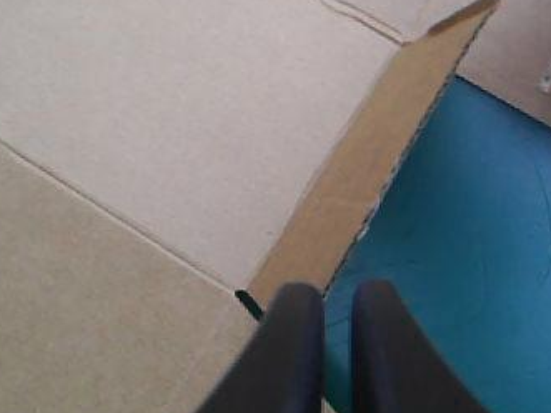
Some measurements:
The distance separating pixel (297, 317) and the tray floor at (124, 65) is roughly 21 cm.
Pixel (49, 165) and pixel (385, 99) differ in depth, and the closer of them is pixel (385, 99).
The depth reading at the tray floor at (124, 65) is 29 cm.
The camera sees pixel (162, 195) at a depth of 29 cm.
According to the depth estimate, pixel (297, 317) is 11 cm from the camera.
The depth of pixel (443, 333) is 28 cm.
